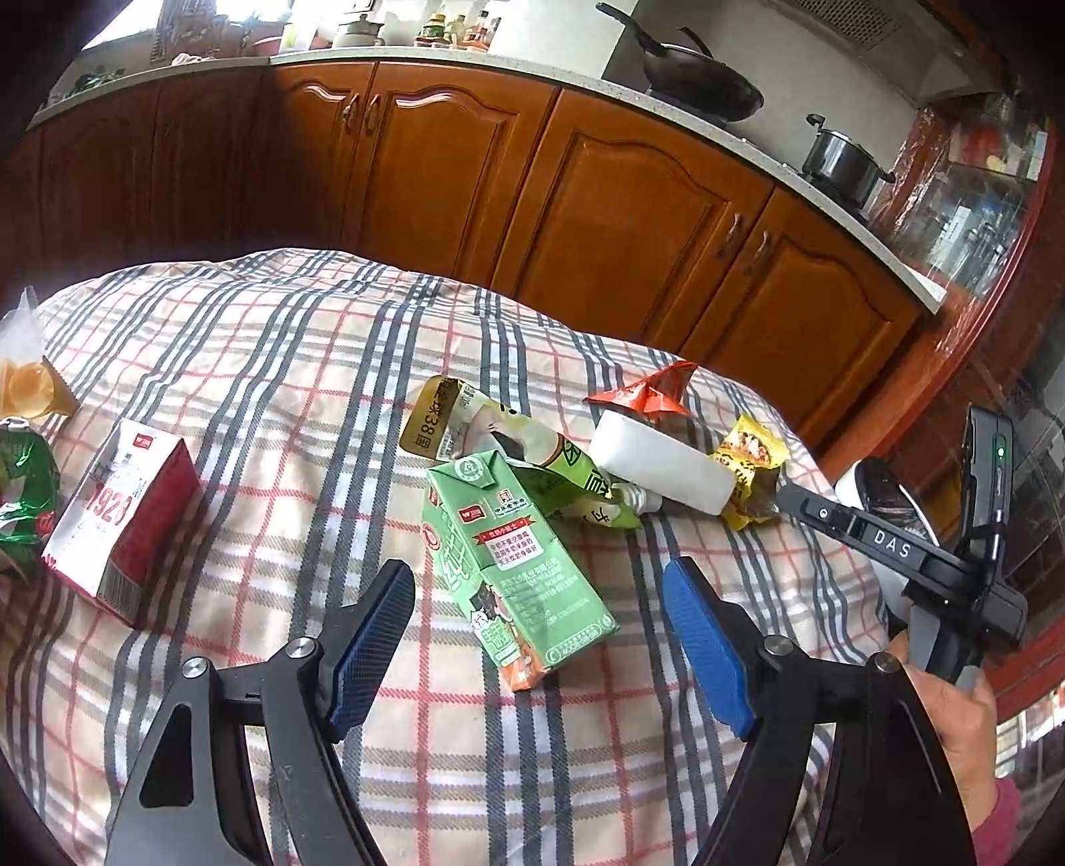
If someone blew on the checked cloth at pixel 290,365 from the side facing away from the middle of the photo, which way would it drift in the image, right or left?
right
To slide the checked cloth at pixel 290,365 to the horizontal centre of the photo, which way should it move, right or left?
right
